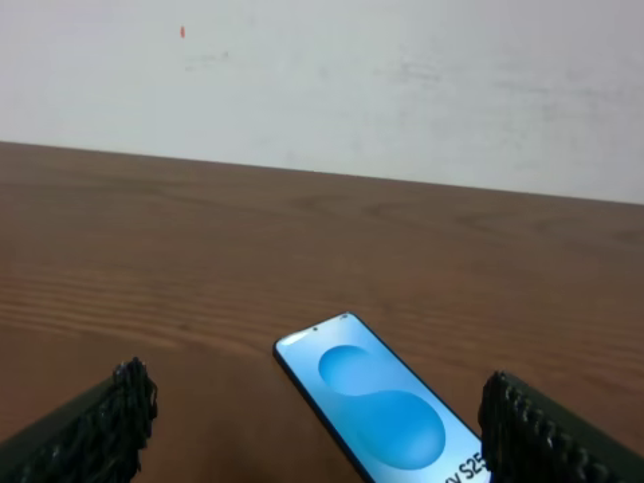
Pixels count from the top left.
How far forward of the tool tip is the phone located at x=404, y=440, along the tool axis? Estimated 4.4 inches.
In its own camera frame, must the tool tip rise or drop to point straight at the phone? Head down to aim at the phone.
lateral offset of the phone from the gripper fingers? Maybe 2.1 inches right.
